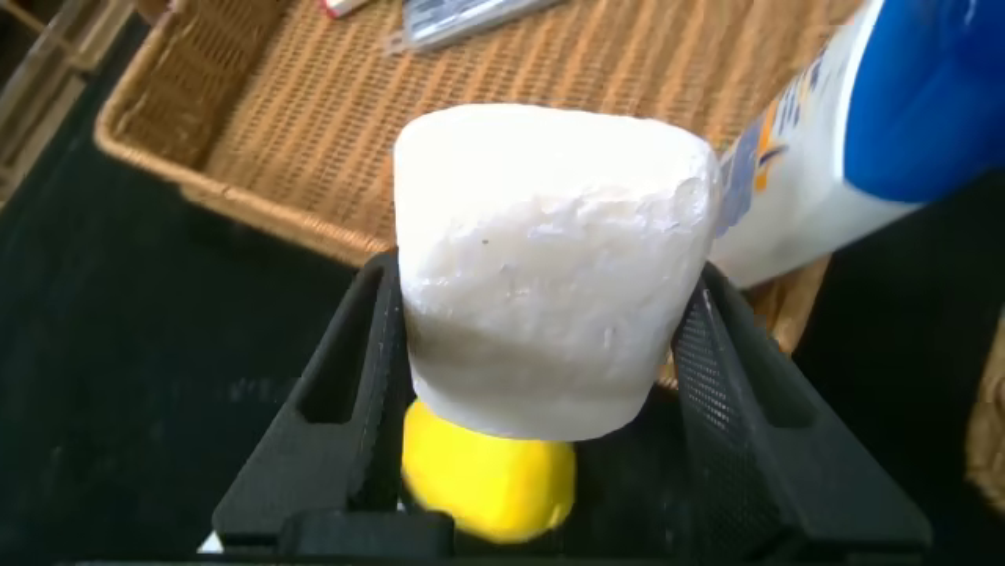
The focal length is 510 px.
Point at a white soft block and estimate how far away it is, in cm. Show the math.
Location: (548, 250)
Edge pixels: (400, 262), (692, 284)
Size in pixels = √((692 − 400)² + (284 − 262)²) = 293 px
True size ≈ 6.2 cm
Depth = focal length × true size ÷ size in pixels = 510 × 6.2 ÷ 293 = 10.8 cm
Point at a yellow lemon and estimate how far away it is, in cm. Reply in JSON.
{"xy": [489, 481], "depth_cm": 20.0}
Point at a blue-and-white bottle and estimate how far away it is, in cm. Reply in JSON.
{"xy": [880, 128], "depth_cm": 10.5}
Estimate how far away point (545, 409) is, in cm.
12.7
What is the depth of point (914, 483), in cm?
20.1
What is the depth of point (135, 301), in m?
0.35
